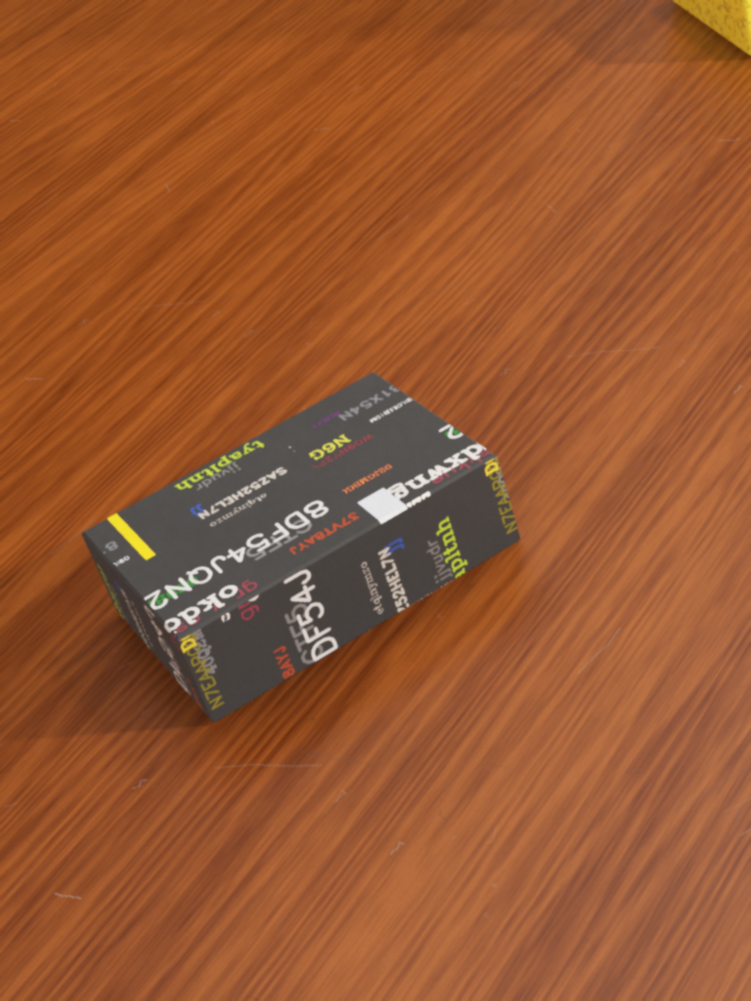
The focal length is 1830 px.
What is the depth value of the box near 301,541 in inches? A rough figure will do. 20 inches
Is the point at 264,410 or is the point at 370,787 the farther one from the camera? The point at 264,410
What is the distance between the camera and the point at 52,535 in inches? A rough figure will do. 24 inches
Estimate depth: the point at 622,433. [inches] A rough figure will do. 22 inches
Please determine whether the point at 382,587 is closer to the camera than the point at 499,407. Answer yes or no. Yes
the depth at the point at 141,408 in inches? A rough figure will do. 26 inches
